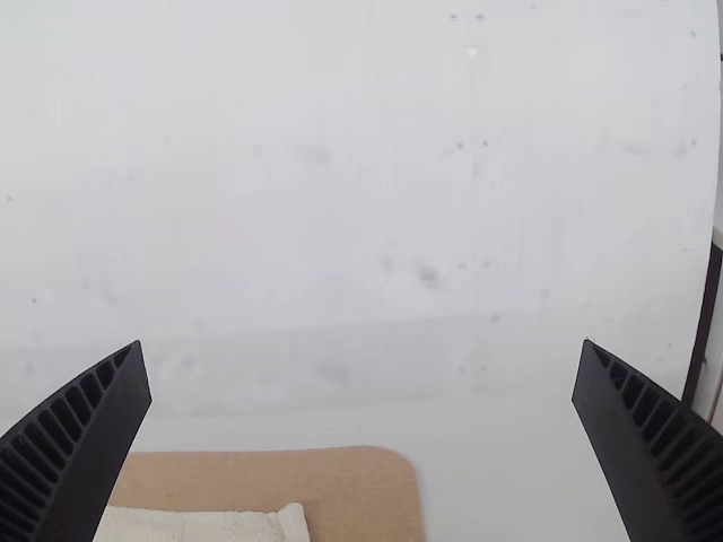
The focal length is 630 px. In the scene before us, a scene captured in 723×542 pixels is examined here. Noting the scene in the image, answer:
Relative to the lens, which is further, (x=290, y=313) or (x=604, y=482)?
(x=290, y=313)

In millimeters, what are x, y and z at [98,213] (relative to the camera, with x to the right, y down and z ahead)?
(-336, -88, 703)

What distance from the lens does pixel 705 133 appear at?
69.9 centimetres

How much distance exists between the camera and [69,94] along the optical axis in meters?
0.636

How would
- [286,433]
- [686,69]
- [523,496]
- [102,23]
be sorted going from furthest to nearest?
[686,69] → [102,23] → [286,433] → [523,496]

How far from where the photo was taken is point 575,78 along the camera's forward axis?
667mm

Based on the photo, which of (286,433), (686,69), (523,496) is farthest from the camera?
(686,69)

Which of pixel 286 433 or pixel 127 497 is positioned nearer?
pixel 127 497

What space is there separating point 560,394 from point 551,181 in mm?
312

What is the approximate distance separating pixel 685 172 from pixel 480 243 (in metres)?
0.306

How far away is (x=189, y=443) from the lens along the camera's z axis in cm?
47.9

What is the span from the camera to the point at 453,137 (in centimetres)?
69.2

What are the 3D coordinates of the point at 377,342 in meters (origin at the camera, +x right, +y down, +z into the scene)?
(0.011, 0.074, 0.800)

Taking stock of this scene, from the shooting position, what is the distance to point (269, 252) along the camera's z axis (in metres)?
0.741

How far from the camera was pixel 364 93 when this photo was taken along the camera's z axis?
0.667 metres

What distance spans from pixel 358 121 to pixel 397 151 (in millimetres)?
57

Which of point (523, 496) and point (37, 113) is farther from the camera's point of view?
point (37, 113)

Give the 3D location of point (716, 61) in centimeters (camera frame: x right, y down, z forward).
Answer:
(47.0, -30.3, 65.9)

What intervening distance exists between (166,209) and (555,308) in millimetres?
508

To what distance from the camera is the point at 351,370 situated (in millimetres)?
817

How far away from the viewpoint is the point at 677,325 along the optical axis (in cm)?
81.4

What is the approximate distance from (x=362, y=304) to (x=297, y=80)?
0.287 metres

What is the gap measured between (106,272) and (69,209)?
0.099 meters
